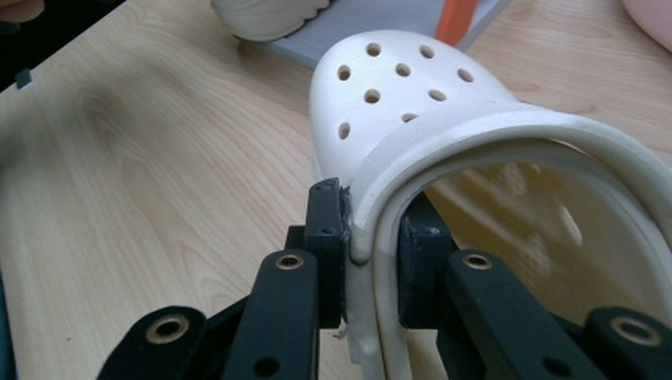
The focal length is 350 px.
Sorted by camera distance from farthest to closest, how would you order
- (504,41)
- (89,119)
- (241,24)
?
(89,119) > (241,24) > (504,41)

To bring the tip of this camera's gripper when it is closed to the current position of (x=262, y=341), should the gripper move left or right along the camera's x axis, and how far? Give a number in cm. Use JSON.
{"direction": "left", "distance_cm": 2.0}

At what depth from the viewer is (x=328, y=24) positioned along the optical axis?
0.298 meters

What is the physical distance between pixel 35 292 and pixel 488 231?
31.1cm

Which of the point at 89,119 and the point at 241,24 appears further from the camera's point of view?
the point at 89,119

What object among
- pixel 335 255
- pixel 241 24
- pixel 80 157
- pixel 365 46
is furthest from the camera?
pixel 80 157

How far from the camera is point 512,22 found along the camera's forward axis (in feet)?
0.803

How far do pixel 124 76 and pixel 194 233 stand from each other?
25.7 centimetres

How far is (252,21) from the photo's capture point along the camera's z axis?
0.286 metres

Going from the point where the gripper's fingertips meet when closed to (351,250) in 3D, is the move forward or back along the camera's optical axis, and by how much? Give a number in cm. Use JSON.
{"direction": "back", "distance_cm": 2.8}

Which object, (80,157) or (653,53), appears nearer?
(653,53)

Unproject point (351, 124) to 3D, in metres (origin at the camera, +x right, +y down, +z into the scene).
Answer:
(0.006, -0.025, 0.130)

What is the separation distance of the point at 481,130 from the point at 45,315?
30.0 cm

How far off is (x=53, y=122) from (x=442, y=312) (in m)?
0.463

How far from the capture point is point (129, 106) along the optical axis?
1.134 ft

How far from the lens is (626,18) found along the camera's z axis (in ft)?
0.712

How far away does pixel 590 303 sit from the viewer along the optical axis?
4.78 inches

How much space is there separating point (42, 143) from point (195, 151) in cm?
21.6

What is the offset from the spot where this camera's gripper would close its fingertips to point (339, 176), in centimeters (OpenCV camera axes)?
(-0.7, -1.1, 0.6)

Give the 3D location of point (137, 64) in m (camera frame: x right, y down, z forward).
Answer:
(-0.225, -0.143, 0.388)

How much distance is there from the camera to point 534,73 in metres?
0.217

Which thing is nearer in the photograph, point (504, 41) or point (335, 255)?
point (335, 255)

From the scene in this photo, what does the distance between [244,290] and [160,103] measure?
22.4cm

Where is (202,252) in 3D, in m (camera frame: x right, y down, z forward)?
(-0.086, 0.041, 0.223)

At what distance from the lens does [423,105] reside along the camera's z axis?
125mm

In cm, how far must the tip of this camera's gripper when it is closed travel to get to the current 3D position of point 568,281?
8.8

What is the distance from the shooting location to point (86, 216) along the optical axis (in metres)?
0.278
